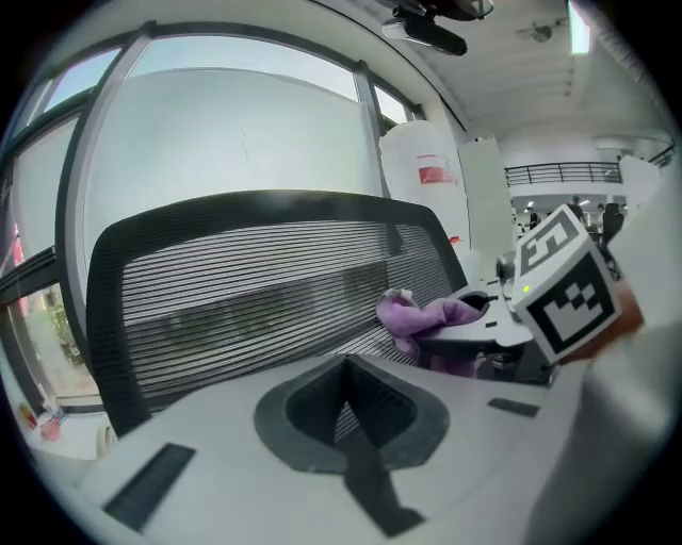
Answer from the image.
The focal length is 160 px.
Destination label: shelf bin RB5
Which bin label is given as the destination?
RB5

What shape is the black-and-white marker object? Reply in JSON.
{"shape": "cube"}

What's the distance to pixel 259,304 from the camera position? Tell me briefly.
Close to 14.8 centimetres.

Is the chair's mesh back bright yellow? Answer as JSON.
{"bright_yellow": false, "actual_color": "black"}

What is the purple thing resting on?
The chair's armrest

